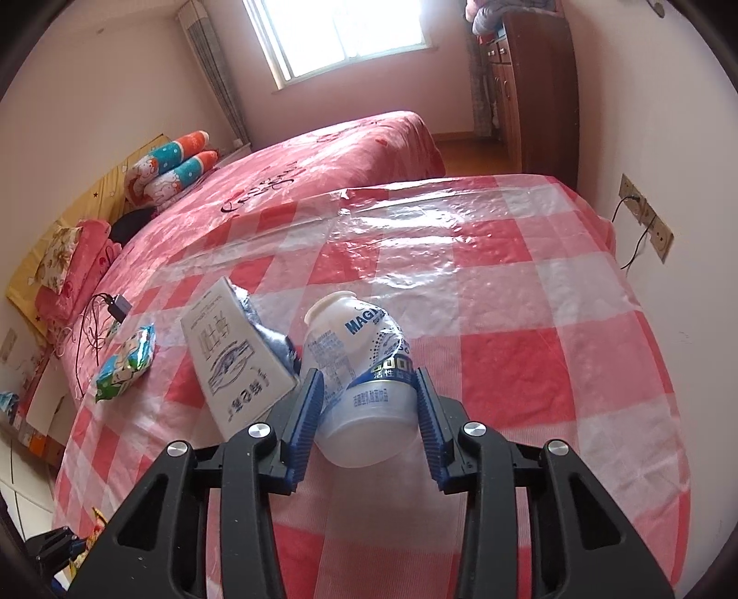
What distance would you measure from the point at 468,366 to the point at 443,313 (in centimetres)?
3.9

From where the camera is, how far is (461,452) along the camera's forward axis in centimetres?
6.7

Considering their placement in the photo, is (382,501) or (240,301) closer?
(382,501)

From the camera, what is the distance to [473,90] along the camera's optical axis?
1607mm

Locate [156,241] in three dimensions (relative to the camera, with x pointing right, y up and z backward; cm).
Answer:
(-94.1, 27.8, -95.5)

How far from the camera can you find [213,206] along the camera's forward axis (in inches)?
34.99

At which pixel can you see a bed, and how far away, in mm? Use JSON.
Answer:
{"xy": [300, 174], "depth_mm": 750}

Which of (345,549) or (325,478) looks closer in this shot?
(345,549)

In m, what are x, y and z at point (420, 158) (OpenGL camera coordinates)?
(0.218, 0.662, -1.151)

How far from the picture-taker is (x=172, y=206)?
1.428 meters

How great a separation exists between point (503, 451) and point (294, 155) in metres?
1.227

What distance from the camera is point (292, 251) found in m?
0.267

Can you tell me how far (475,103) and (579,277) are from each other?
2.277 meters

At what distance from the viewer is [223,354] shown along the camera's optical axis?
155mm

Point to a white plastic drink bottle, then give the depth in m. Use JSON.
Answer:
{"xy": [364, 368], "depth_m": 0.113}

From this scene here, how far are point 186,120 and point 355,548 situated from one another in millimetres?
3161

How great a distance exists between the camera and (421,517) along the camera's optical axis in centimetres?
9.4

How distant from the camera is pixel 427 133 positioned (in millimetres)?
1276

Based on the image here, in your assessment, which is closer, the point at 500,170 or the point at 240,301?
the point at 240,301
